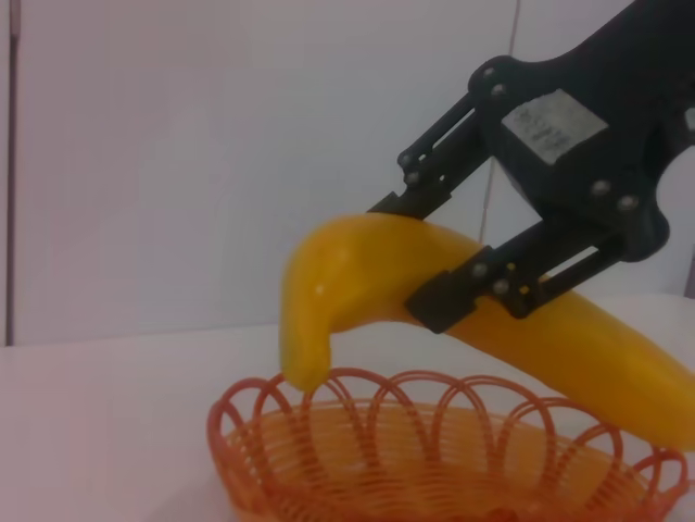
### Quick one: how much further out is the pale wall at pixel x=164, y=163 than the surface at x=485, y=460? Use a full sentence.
The camera's distance to the pale wall at pixel x=164, y=163 is greater than its distance to the surface at x=485, y=460 by 6.0 inches.

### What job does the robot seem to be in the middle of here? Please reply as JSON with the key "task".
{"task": "moving a banana into or out of a basket"}

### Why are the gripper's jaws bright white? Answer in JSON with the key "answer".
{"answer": "The gripper's jaws aren't white; they are black."}

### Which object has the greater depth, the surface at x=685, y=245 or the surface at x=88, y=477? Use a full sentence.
Checking the surface at x=685, y=245 against the surface at x=88, y=477, the farther from the camera turns out to be the surface at x=685, y=245.

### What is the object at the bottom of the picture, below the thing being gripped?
It's an orange-brown woven basket with a looped rim.

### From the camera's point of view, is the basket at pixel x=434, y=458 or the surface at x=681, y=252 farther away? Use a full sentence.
For the surface at x=681, y=252 versus the basket at pixel x=434, y=458, the deeper object is the surface at x=681, y=252.

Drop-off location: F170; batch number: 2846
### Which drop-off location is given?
The drop-off location is F170.

